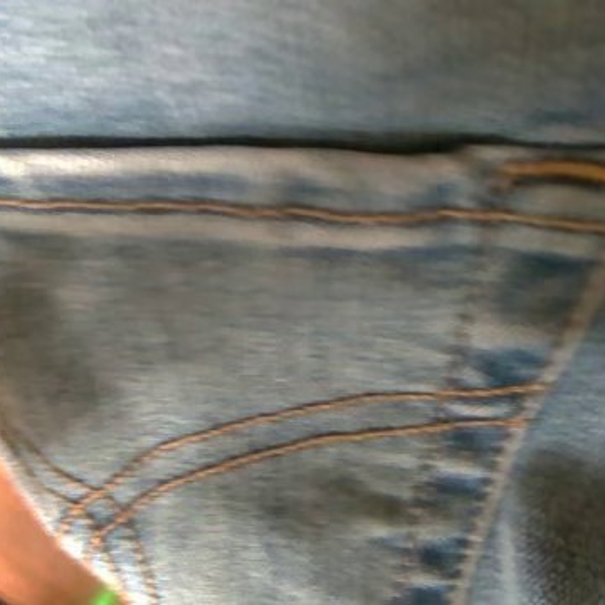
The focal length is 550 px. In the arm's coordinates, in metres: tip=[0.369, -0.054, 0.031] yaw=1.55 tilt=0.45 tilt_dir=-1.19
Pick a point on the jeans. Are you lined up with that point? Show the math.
Jeans: at (310, 252)
Where the gripper would land: (286, 368)
Error right in the picture ≈ 0.001 m
Error up in the picture ≈ 0.028 m
Picture right, in the arm's axes = (cos(yaw), sin(yaw)) = (cos(1.55), sin(1.55)) = (0.021, 1.000)
Picture up, in the arm's axes = (-sin(yaw), cos(yaw)) = (-1.000, 0.021)
Move = error right × picture right + error up × picture up = 0.001 × (0.021, 1.000) + 0.028 × (-1.000, 0.021) = (-0.028, 0.002) m
Target = tip + move = (0.369, -0.054) + (-0.028, 0.002) = (0.341, -0.052) m
Distance to move = √((-0.028)² + 0.002²) = 0.028 m
Lined up (within 0.02 m)? 0.028 ≥ 0.02, so no
